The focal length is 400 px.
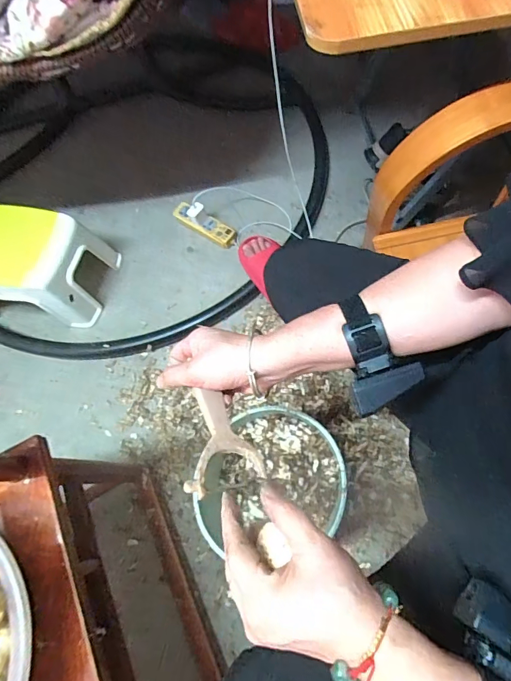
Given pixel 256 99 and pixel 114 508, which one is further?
pixel 256 99

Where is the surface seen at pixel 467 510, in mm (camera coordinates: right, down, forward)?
(200, 151, 367)

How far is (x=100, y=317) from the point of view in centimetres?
109.5

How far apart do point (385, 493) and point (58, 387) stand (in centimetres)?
78.8

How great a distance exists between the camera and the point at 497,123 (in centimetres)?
43.1

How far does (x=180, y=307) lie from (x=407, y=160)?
2.246ft

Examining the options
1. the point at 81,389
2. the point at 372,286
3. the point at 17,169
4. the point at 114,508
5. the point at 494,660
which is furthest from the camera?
the point at 17,169

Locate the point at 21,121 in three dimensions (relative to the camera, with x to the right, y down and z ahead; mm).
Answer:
(-769, -762, 1404)

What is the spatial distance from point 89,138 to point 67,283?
2.758 ft

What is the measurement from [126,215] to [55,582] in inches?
35.87

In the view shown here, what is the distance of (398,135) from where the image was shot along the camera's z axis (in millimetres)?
914

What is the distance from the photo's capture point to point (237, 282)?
40.64 inches

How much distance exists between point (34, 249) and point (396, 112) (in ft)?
3.407

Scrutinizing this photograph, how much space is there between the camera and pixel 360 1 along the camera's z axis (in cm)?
37.9

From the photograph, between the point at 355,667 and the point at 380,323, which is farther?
the point at 380,323

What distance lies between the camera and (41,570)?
1.774 ft

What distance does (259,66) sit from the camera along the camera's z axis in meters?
1.248

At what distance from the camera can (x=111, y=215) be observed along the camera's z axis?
3.826 feet

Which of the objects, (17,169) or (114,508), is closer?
(114,508)

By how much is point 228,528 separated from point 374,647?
12.0 cm

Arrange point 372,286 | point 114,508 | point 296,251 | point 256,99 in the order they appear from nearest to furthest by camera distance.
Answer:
point 372,286, point 296,251, point 114,508, point 256,99

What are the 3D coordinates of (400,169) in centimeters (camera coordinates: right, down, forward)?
(21.1, -24.9, 52.2)

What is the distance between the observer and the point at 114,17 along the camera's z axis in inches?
21.90
